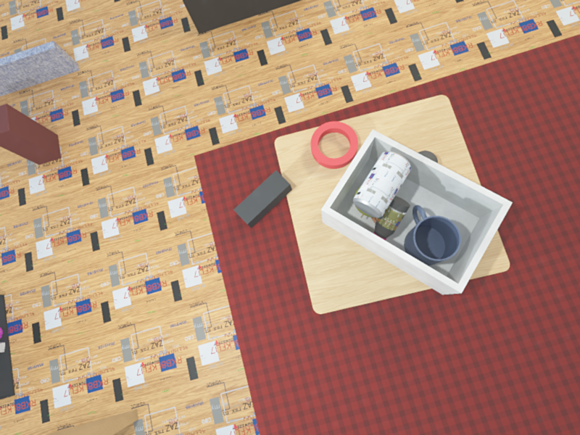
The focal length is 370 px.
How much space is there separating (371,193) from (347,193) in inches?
6.10

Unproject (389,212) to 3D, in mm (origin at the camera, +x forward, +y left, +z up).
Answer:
(756, -202, 10)

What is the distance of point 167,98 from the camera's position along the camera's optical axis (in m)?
2.060

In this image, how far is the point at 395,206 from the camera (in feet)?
2.451

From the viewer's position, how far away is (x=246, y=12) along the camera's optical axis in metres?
2.076

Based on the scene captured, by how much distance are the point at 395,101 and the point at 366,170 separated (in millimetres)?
192

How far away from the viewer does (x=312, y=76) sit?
1.994 meters

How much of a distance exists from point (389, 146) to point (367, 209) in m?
0.143

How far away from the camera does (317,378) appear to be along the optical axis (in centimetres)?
78.6

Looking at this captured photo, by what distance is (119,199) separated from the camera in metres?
1.957

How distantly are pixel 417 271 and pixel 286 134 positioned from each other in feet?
1.457

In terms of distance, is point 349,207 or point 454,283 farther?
point 349,207

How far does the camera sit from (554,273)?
2.563 feet

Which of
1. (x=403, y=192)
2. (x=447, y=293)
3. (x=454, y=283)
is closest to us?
(x=454, y=283)

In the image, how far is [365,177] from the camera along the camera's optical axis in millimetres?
868

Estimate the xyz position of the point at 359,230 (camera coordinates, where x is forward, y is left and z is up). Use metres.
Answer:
(0.725, -0.135, -0.025)

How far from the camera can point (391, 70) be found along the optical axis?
1.951 meters

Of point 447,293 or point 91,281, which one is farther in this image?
point 91,281

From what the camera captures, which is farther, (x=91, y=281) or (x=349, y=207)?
(x=91, y=281)

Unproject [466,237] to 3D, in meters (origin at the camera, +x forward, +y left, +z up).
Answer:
(0.813, -0.385, -0.043)

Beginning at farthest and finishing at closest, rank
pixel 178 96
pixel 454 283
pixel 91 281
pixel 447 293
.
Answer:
pixel 178 96, pixel 91 281, pixel 447 293, pixel 454 283

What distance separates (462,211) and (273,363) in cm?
53.2

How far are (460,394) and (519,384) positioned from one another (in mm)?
118
